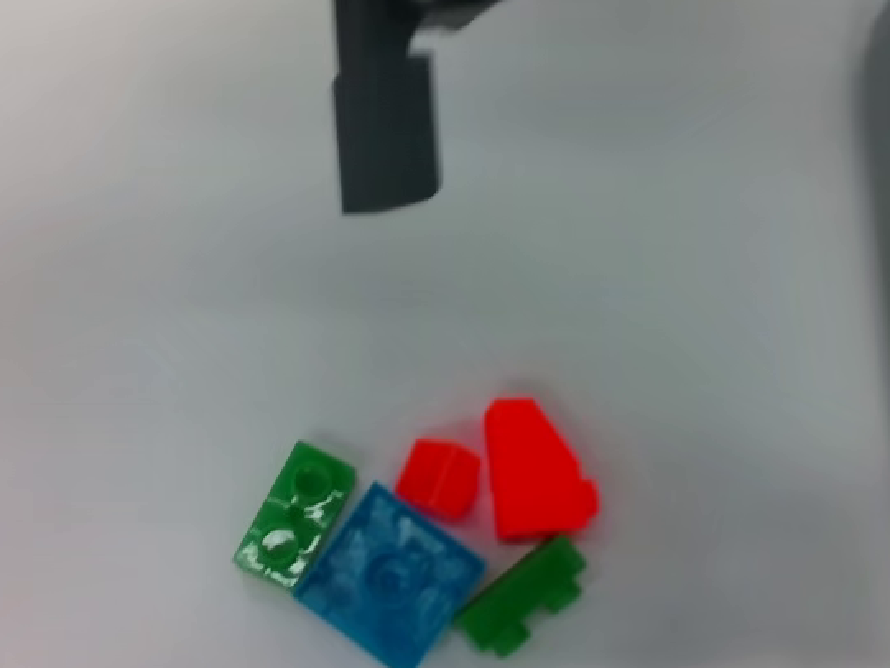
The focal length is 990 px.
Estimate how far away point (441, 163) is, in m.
0.265
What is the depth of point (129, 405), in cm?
24.0
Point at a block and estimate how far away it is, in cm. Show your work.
Location: (397, 579)
Edge pixels: (334, 538), (449, 623)
Size in pixels = sqrt((449 - 334)^2 + (623 - 538)^2) = 143 px
True size ≈ 3.3 cm
Distance from the camera = focal length * true size / size in pixels = 990 * 3.3 / 143 = 22.8 cm
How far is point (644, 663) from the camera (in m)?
0.236
